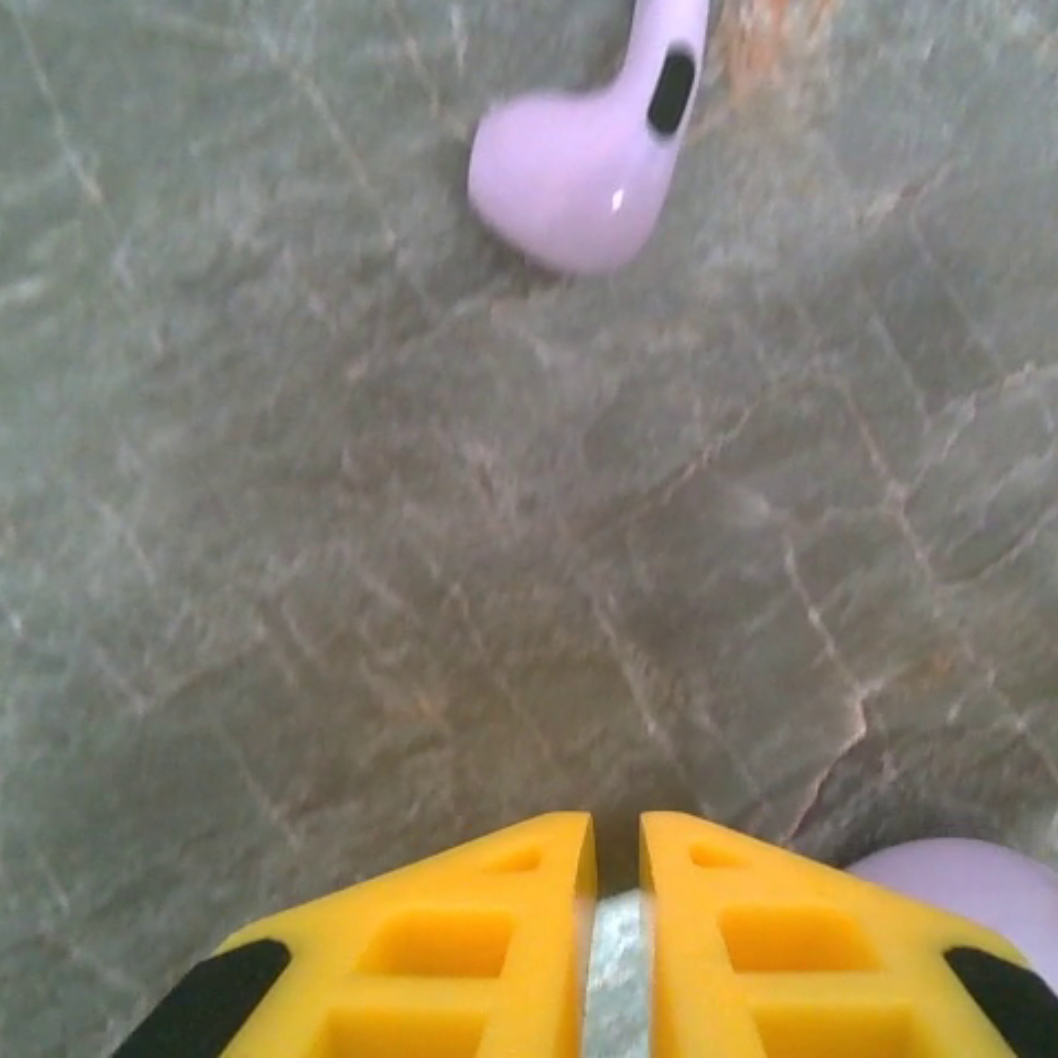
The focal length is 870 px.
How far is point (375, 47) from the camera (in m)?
0.073
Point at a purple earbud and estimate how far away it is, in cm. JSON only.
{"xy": [571, 170], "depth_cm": 6.8}
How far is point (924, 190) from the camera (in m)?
0.090
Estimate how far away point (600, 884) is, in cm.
9.5
